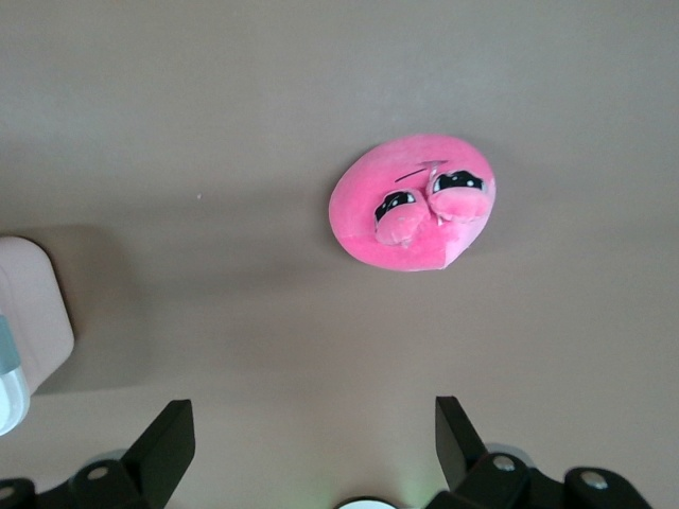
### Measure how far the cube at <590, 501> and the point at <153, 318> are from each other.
Cube not found

### How far is the point at <35, 360> located from the point at <158, 474>?
19.9 inches

### What is the distance between the camera and the toy?
14.2 inches

### the depth at the point at <444, 429>?
5.6 inches

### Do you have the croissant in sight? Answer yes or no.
No

